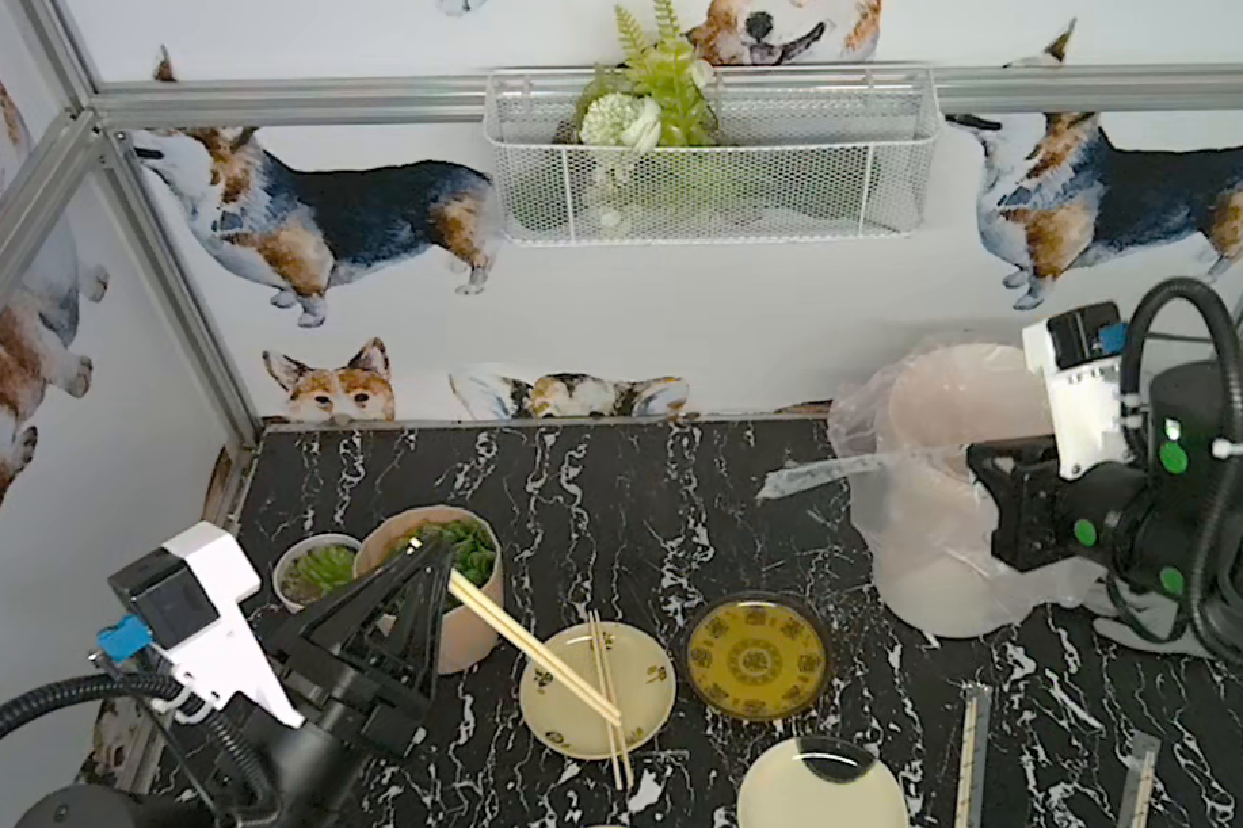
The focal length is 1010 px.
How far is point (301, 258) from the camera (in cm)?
110.3
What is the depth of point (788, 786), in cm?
92.4
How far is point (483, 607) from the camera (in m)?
0.536
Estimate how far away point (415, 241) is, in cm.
110.1
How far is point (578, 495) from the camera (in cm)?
117.5
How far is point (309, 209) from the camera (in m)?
1.060
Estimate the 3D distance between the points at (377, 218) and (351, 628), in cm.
73.4
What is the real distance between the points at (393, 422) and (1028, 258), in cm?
78.2
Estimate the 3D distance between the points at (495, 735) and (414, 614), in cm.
49.6
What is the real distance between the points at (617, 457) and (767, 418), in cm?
19.6
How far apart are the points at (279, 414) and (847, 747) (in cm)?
80.5
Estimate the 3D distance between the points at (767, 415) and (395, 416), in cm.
47.1
